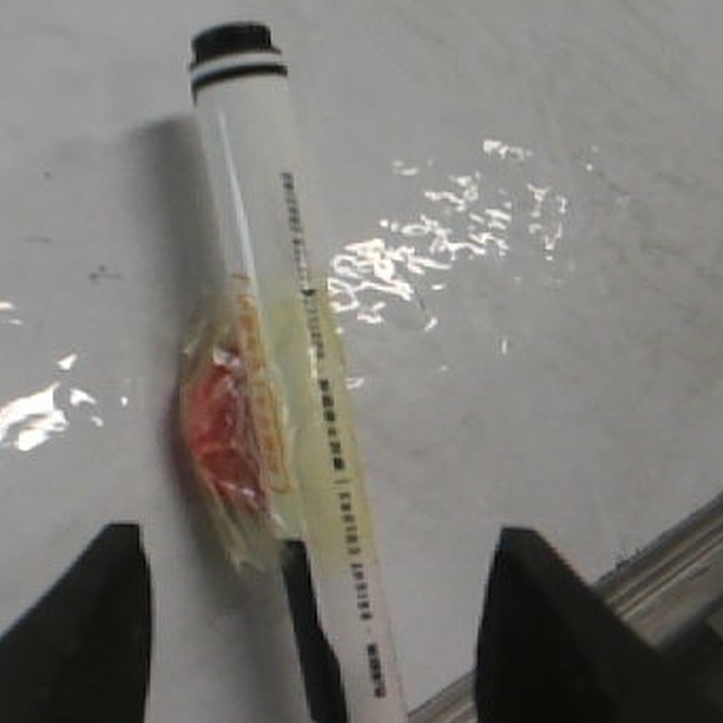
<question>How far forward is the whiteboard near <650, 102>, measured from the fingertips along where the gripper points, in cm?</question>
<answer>15.9 centimetres</answer>
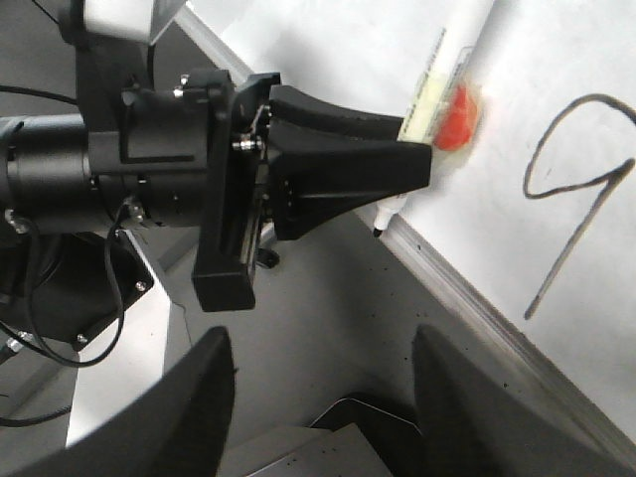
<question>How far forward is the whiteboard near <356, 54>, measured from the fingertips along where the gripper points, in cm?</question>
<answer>18.5 centimetres</answer>
